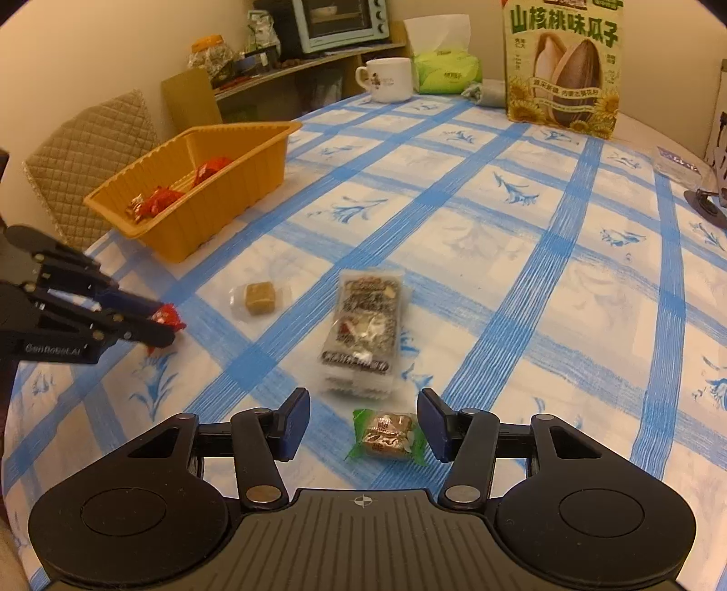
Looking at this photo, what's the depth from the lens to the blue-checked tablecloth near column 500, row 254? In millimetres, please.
Maybe 246 mm.
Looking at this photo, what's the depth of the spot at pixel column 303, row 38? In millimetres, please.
Maybe 876 mm.
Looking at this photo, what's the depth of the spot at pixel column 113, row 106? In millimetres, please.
Maybe 660 mm.
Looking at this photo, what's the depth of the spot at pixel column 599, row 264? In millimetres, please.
Maybe 226 mm.
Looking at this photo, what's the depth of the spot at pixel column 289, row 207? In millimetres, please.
Maybe 329 mm.
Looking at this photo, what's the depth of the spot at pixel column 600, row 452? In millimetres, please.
Maybe 62 mm.
